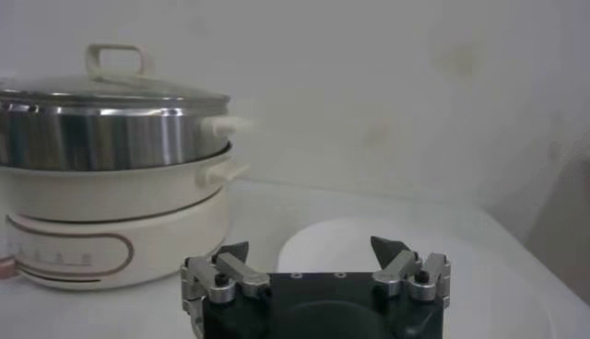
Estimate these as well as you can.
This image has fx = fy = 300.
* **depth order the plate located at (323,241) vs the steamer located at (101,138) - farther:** plate
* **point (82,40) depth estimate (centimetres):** 77.7
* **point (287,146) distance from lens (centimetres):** 73.7
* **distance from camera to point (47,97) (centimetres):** 27.8
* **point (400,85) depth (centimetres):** 65.6
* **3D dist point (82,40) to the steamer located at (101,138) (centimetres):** 68.1
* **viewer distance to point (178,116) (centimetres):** 33.5
